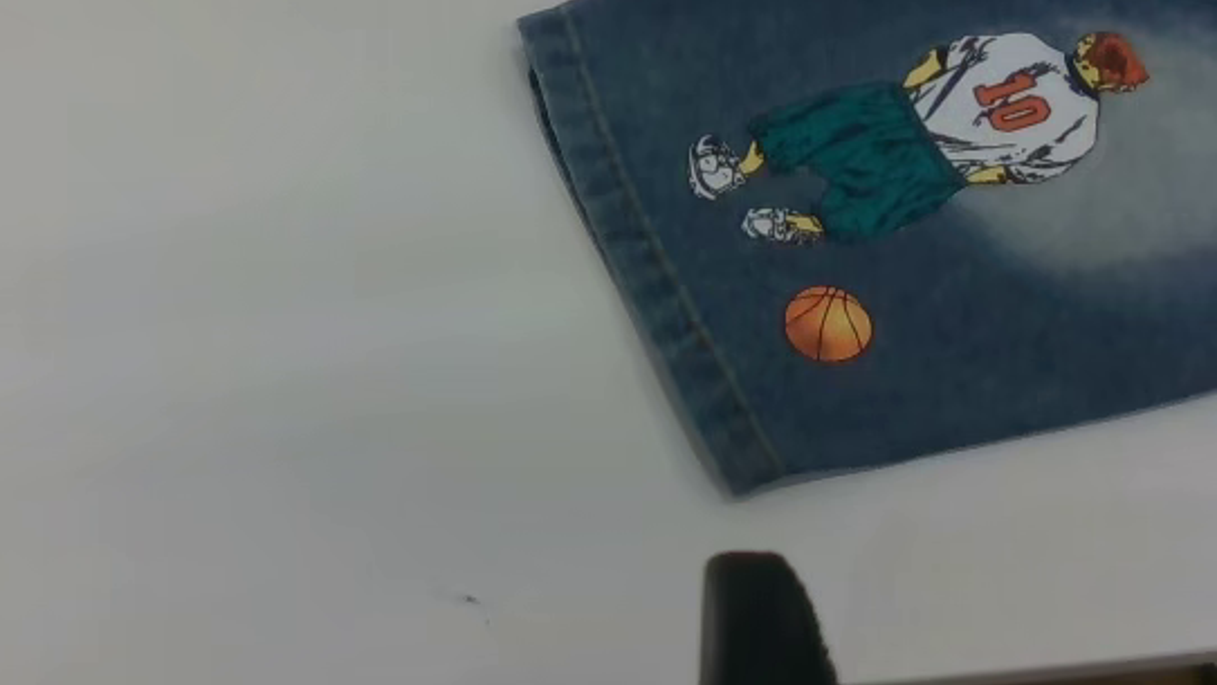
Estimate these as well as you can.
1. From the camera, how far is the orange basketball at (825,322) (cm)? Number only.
40.0
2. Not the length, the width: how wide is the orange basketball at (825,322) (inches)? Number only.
1.0
